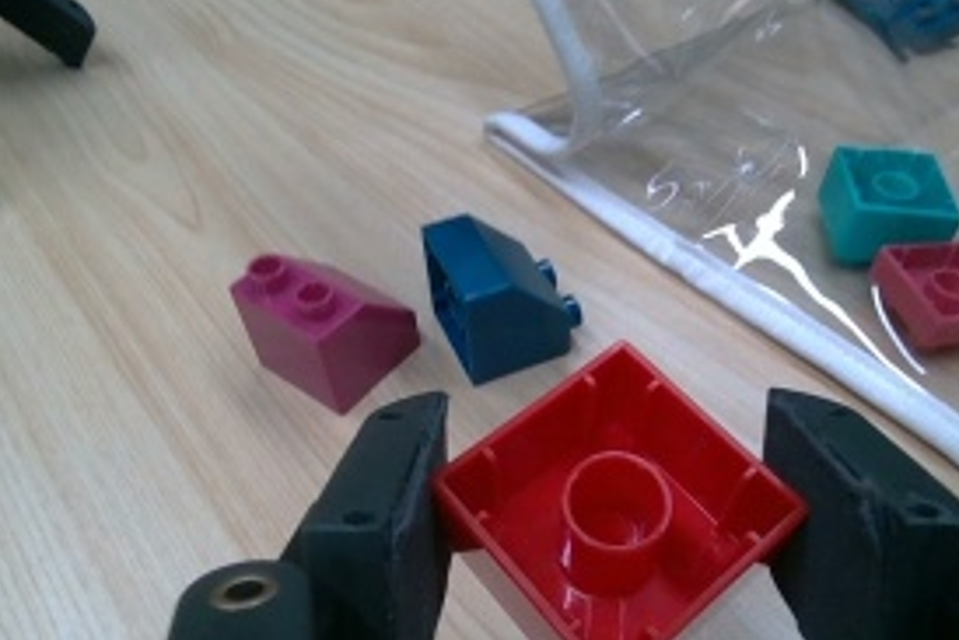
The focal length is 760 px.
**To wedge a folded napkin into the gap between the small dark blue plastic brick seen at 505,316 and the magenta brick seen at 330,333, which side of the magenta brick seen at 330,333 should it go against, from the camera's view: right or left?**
right

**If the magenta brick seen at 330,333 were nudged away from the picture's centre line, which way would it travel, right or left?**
left

